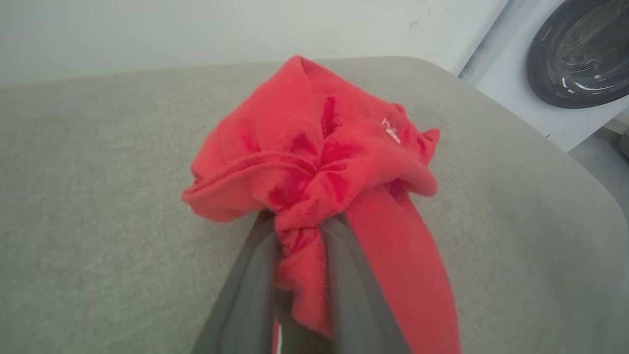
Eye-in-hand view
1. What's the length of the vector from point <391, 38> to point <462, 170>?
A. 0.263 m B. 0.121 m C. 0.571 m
C
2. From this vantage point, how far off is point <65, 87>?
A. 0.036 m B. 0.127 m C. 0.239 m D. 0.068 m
C
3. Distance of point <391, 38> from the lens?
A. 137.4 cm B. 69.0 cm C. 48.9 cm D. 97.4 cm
B
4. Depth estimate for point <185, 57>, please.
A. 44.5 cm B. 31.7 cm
A
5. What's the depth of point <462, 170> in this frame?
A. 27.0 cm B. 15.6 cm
A
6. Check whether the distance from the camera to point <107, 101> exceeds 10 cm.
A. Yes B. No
A
